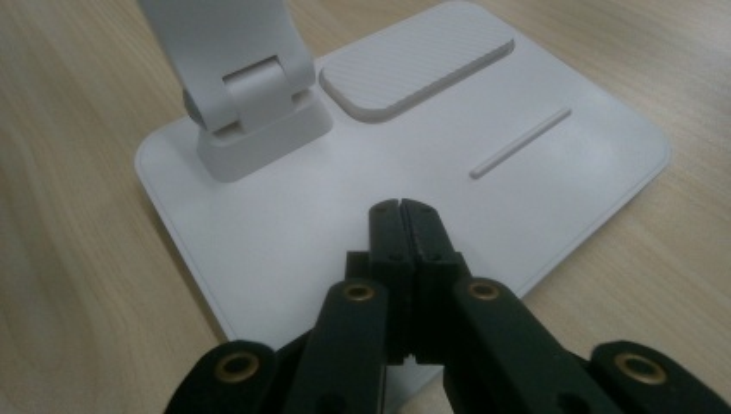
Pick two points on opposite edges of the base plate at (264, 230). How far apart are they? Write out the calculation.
True span ≈ 17.8 cm
Edges: (180, 251), (653, 127)
Apparent span = √((653 − 180)² + (251 − 127)²) = 489 px
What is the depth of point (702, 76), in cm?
18.8
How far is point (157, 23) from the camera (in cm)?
9.3
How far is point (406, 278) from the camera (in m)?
0.075
